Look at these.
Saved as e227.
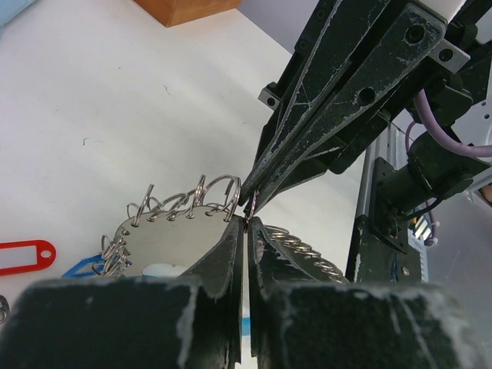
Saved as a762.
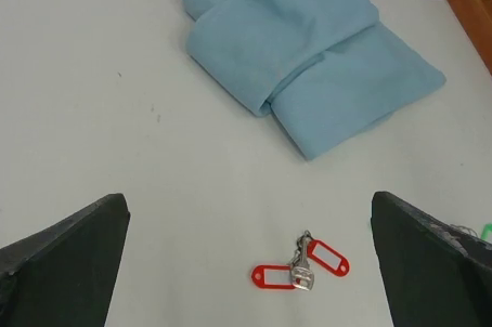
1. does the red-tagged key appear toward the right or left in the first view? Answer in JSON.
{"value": "left"}
